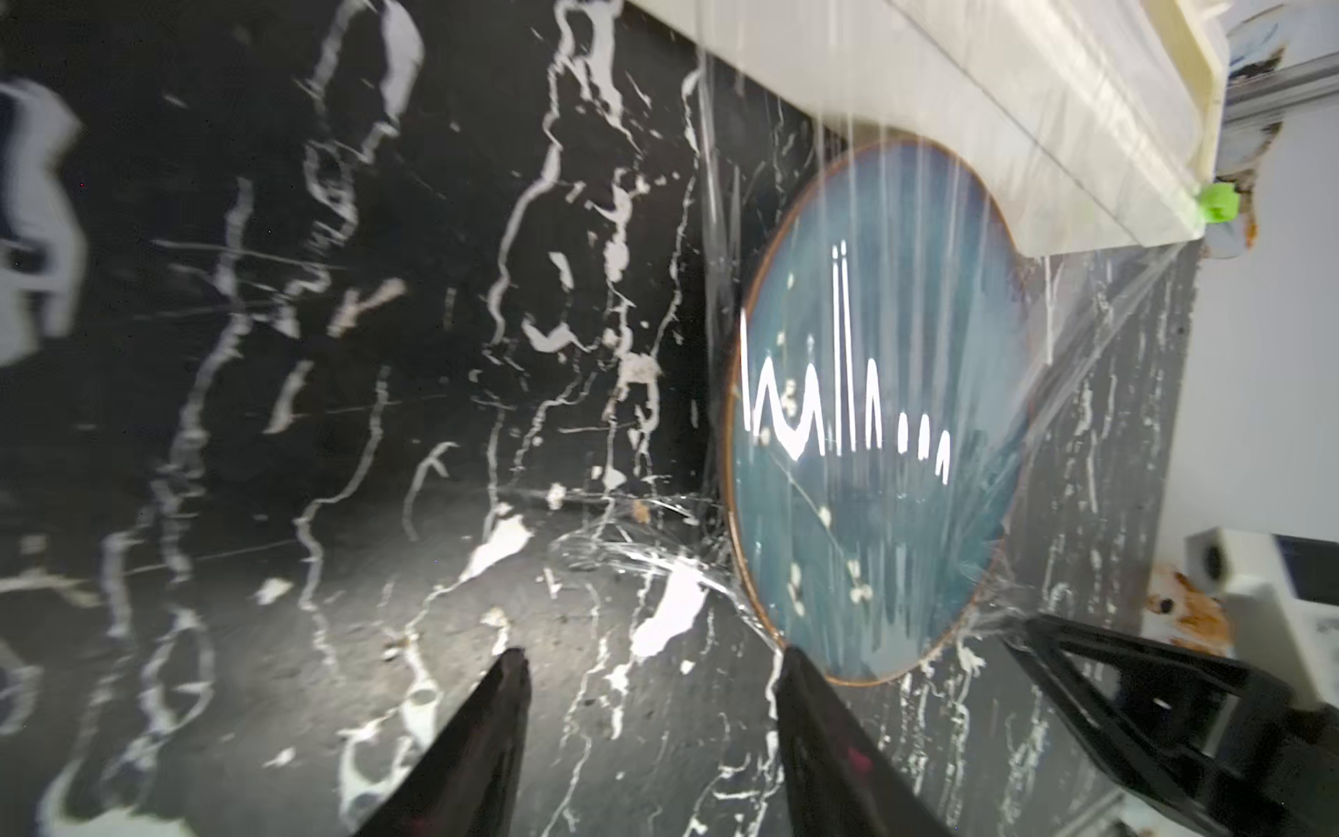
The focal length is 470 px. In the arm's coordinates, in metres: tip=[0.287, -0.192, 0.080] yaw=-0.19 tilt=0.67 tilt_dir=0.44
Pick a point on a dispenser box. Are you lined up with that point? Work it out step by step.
Dispenser box: pixel (978, 109)
Spot straight below the gripper: (543, 557)
Error right in the image ≈ 0.148 m
Error up in the image ≈ 0.146 m
Image right, in the arm's axes = (cos(yaw), sin(yaw)) = (cos(-0.19), sin(-0.19)) = (0.982, -0.189)
Image up, in the arm's axes = (-sin(yaw), cos(yaw)) = (0.189, 0.982)
Move = error right × image right + error up × image up = 0.148 × (0.982, -0.189) + 0.146 × (0.189, 0.982) = (0.173, 0.115) m
Goal = tip + move = (0.287, -0.192) + (0.173, 0.115) = (0.460, -0.077) m
Length of the move = √(0.173² + 0.115²) = 0.208 m
Lined up (within 0.02 m)? 0.208 ≥ 0.02, so no
